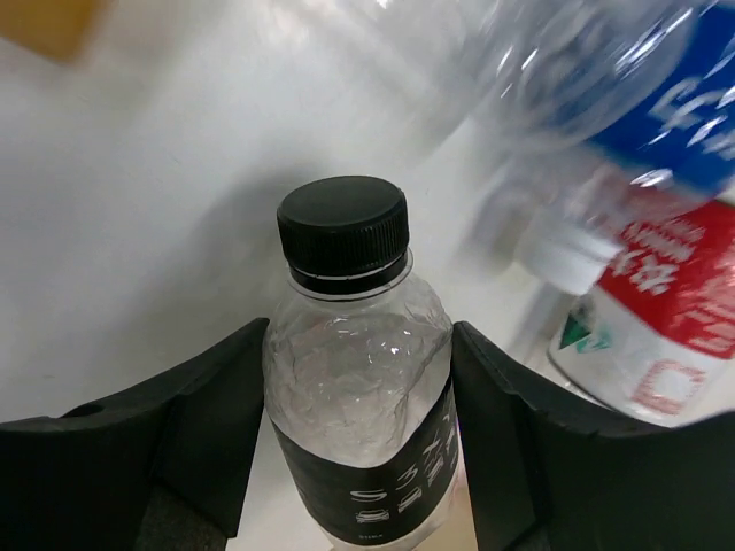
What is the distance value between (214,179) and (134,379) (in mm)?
81

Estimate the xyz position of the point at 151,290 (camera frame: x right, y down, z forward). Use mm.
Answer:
(-76, 6, 150)

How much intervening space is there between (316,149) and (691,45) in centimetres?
10.6

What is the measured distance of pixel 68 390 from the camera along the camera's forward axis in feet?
0.516

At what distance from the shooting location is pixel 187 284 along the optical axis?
0.153 metres

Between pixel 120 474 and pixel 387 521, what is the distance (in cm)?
9.5

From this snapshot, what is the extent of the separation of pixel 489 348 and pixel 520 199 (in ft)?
0.288

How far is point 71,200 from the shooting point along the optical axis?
13.0 centimetres

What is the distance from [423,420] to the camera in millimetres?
126

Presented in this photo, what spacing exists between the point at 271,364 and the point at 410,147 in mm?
86

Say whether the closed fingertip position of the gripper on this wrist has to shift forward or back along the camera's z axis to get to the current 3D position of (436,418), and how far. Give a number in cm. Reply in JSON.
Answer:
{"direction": "back", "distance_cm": 1.9}

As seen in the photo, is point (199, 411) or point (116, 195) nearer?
point (199, 411)

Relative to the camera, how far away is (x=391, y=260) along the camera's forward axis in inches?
4.43

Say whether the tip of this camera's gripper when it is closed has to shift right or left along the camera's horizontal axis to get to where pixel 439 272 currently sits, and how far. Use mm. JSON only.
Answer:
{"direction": "right", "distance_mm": 31}

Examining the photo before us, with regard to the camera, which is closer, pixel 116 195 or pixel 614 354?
pixel 116 195

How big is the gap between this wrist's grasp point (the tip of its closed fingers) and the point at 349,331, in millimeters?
33

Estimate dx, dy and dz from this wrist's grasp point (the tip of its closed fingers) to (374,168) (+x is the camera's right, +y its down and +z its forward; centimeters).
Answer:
(0.5, -5.5, 0.7)

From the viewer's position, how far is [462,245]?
7.22 inches

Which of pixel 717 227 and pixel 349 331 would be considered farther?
pixel 717 227

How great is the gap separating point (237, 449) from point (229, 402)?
0.015 m

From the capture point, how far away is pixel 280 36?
128 mm

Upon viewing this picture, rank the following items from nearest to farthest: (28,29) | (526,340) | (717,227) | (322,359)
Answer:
1. (28,29)
2. (322,359)
3. (717,227)
4. (526,340)

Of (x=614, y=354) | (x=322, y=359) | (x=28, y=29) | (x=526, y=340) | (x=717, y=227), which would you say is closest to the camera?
(x=28, y=29)

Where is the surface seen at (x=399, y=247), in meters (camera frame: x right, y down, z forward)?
(0.005, -0.006, 0.114)

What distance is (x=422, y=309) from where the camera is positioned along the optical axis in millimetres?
124

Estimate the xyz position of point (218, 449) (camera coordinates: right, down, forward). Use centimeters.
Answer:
(-3.6, 4.0, 10.0)

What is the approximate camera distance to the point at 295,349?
0.121 meters
